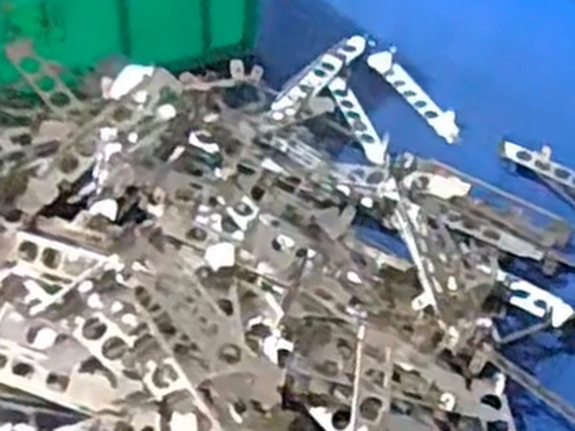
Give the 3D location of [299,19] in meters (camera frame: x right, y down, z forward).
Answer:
(0.013, -0.178, 0.925)

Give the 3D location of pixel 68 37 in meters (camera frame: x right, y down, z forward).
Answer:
(-0.160, -0.131, 0.782)

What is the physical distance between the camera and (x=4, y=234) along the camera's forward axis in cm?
61.4

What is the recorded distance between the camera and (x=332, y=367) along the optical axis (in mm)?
523

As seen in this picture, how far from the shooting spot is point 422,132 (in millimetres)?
778

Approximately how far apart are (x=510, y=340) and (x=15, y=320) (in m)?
0.280

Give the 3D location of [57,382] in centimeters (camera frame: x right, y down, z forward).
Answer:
(-11.2, 8.4, 51.0)

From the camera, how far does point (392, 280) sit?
1.911 ft

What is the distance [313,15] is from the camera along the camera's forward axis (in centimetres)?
93.8

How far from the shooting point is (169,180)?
2.090 ft

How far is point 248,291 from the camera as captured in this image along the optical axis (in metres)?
0.566

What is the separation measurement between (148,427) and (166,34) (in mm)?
413

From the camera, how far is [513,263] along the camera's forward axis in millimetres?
643

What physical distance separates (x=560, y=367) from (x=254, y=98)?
0.299 meters

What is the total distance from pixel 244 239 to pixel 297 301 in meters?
0.061

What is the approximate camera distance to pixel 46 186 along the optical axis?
2.126ft
